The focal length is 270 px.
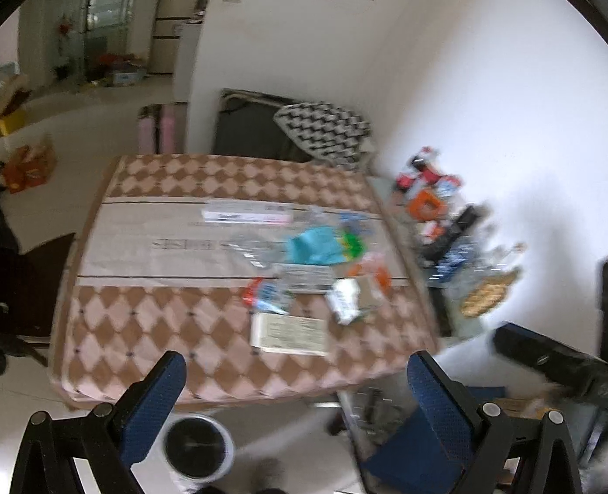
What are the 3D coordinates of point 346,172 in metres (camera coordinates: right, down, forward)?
(0.143, -0.254, 0.877)

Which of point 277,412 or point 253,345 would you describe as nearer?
point 253,345

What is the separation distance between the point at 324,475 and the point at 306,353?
0.90 meters

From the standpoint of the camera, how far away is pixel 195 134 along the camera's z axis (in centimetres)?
135.5

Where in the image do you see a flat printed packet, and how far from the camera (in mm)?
(289,334), 440 mm

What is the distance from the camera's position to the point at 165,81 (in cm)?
275.9

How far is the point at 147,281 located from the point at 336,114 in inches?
45.77

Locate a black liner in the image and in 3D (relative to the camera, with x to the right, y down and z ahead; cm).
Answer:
(198, 447), at (-37.5, 69.9, 69.0)

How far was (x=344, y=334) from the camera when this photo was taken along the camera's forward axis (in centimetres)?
50.6

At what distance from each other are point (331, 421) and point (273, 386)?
85.5 centimetres

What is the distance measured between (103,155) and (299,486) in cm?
251.9

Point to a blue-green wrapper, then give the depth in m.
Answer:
[311,247], 0.581 m

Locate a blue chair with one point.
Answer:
(416,454)

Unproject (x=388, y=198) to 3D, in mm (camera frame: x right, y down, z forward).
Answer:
(281, -165, 860)

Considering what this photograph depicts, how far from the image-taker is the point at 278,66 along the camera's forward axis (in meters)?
1.11

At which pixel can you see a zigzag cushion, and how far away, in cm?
(324,131), 124.0 cm

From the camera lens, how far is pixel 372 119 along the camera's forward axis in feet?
4.08

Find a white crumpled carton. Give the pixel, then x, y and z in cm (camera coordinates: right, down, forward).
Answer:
[344, 299], at (7.4, 9.4, 47.5)

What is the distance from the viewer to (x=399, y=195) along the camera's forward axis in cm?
90.1

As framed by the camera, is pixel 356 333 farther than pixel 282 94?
No

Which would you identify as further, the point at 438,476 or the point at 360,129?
the point at 360,129

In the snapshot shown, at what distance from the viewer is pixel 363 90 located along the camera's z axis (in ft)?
4.07

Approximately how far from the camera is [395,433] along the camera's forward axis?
666mm
